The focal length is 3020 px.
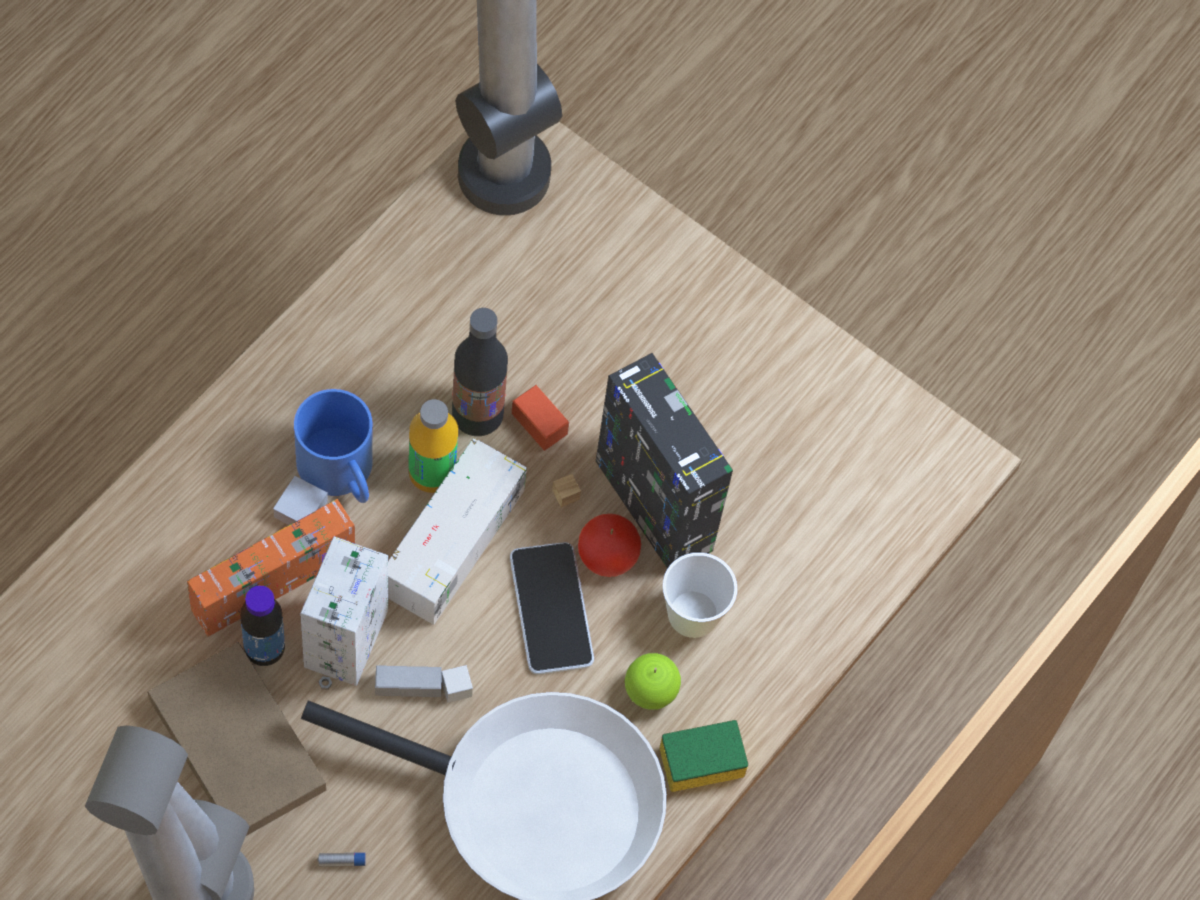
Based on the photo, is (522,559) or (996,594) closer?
(522,559)

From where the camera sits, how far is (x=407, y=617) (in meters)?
3.38

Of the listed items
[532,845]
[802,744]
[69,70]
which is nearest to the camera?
[532,845]

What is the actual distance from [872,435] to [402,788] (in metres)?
0.69

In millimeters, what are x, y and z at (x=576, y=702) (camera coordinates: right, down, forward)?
(-26, 276, 3304)

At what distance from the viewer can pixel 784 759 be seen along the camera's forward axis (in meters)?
4.09

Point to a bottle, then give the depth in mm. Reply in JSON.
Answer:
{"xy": [262, 627], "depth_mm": 3246}

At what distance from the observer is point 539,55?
4.54 meters

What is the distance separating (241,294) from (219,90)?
34.5 cm

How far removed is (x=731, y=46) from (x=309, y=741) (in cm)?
165.4

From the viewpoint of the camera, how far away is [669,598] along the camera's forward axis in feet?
11.06

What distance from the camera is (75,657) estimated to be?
3.33 m

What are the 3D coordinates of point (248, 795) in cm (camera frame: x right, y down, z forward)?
(-37.7, 37.1, 324.7)

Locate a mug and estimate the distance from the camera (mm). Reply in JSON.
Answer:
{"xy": [334, 443], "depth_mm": 3457}

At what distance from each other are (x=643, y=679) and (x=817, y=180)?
4.505ft

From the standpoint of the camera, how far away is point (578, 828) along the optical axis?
327.9 cm

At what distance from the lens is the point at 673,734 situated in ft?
10.81

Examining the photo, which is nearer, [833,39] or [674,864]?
[674,864]

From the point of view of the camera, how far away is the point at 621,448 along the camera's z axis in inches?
132.23
